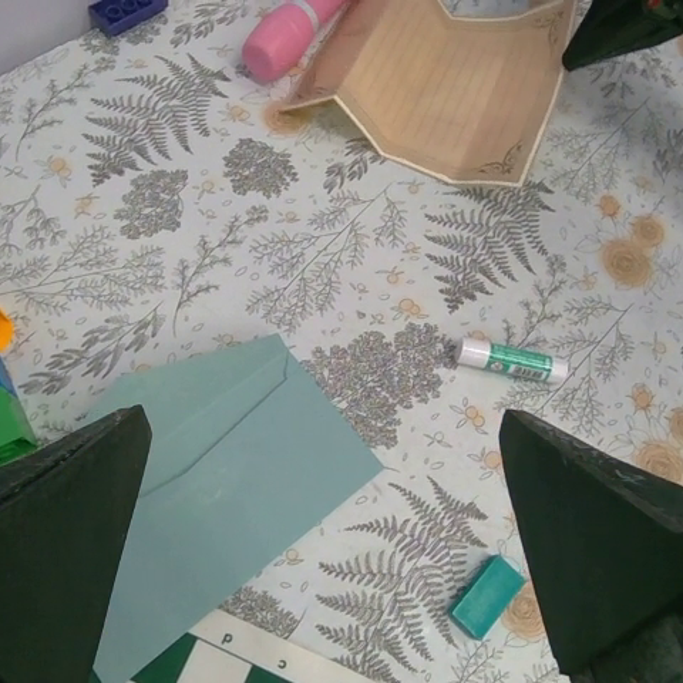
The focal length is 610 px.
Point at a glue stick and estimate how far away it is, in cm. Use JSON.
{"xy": [522, 363], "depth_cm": 44.8}
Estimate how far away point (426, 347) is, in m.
0.465
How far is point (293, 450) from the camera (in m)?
0.426
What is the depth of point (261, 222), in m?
0.490
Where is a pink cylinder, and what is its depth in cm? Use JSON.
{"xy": [281, 39], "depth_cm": 51.2}
